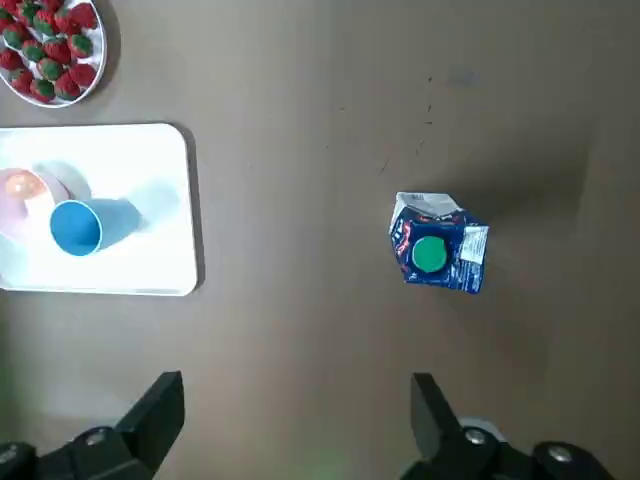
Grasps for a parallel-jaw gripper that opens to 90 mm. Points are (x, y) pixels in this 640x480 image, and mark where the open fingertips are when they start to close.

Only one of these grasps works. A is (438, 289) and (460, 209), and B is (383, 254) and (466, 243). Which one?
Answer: A

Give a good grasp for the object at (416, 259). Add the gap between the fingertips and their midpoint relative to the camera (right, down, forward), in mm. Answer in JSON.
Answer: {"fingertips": [[437, 291], [447, 207]], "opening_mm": 89, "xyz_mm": [124, 10, 396]}

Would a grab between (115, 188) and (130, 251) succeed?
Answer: No

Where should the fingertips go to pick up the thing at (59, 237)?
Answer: [[79, 193], [101, 256]]

